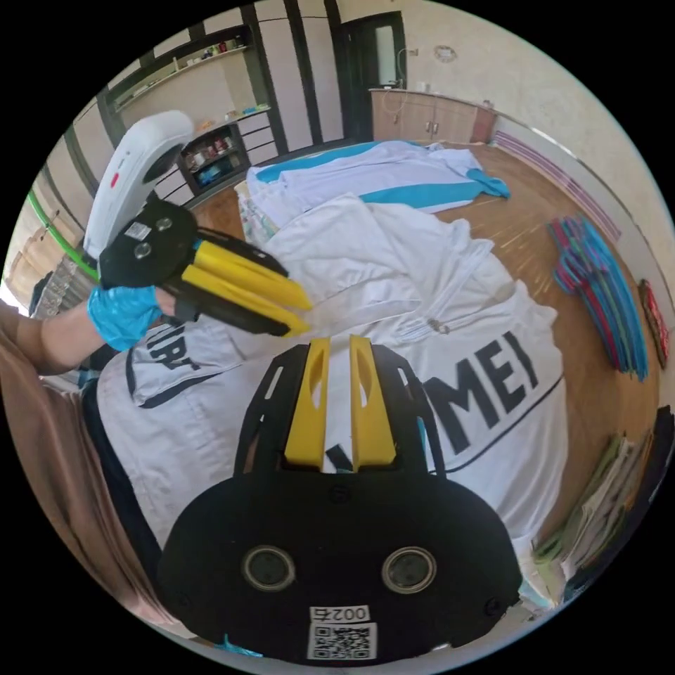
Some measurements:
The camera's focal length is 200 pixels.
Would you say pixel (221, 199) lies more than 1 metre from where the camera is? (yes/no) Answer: yes
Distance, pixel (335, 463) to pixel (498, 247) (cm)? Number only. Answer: 52.2
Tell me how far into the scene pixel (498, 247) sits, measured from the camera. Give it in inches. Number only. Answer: 13.0
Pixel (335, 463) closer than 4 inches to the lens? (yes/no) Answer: no
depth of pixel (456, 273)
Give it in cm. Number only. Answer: 29.1
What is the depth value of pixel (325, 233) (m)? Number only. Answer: 0.339
